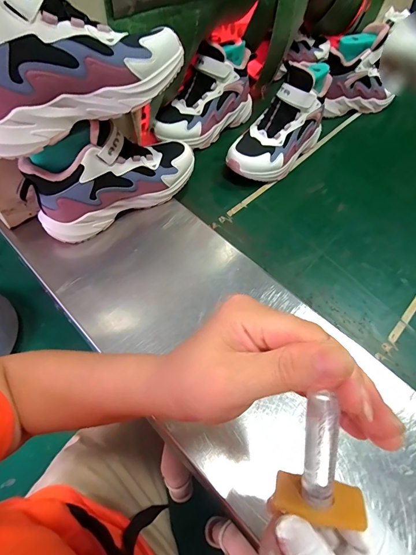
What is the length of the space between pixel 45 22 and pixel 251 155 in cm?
35.3

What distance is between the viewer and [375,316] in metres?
0.472

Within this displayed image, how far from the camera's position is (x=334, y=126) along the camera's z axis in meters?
0.734

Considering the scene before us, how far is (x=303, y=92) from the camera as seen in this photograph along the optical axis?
1.823ft

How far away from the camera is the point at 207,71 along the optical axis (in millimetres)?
599

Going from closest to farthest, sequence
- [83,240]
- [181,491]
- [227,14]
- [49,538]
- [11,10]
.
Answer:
[49,538]
[11,10]
[83,240]
[227,14]
[181,491]

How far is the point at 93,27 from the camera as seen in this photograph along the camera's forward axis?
32.9 centimetres

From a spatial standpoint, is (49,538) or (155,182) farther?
(155,182)

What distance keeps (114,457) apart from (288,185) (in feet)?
1.805

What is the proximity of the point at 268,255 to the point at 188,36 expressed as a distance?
35.5 centimetres

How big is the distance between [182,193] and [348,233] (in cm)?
29.4

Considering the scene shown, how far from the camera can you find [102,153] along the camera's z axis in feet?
1.353

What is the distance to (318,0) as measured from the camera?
2.351 ft

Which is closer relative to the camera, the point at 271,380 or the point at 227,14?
the point at 271,380

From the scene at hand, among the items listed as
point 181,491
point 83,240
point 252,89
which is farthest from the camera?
point 181,491

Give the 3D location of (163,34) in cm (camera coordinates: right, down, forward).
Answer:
(-4.9, -26.6, 36.2)

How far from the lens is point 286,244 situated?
545mm

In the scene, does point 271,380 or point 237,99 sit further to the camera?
point 237,99

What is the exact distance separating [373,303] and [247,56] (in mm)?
523

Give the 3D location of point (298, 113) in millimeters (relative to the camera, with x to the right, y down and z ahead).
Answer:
(159, -288, 579)

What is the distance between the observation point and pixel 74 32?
31.9cm

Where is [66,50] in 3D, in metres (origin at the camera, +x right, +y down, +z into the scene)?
(-0.138, -0.221, 0.320)

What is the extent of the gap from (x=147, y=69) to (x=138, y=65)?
11 millimetres
